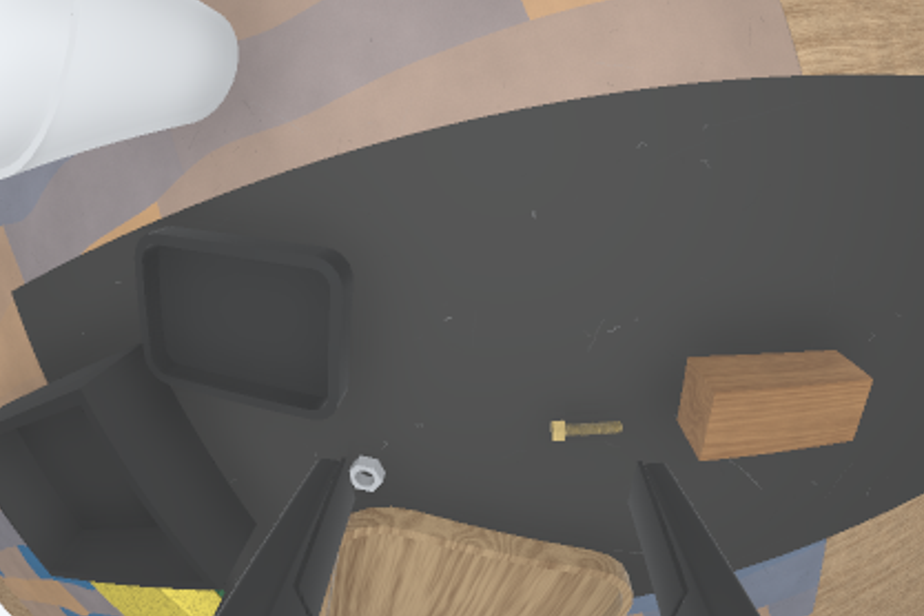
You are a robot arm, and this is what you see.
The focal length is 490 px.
Would a move to the left bring the gripper in line with the bin at pixel 89,493?
(1) No (2) Yes
Answer: 2
Report fingertip-to-nut range.
(1) 670 millimetres (2) 327 millimetres (3) 159 millimetres
Answer: 3
Is the bolt at pixel 581,428 rightward of where the gripper currently is?
(1) Yes (2) No
Answer: 1
Tell me the distance from the camera to the block at pixel 770,402.
(1) 124 millimetres (2) 185 millimetres
Answer: 2
How far does the arm still need to advance before the fingertips are even with the sponge at pixel 162,606?
(1) 116 millimetres (2) 66 millimetres
Answer: 2
Does the cup lie closer than 270 millimetres to the tips of the claw?
(1) Yes (2) No
Answer: 1
how far left-right is the sponge at pixel 162,606 relative to the hand
(1) right by 243 millimetres (2) left by 243 millimetres
Answer: 2
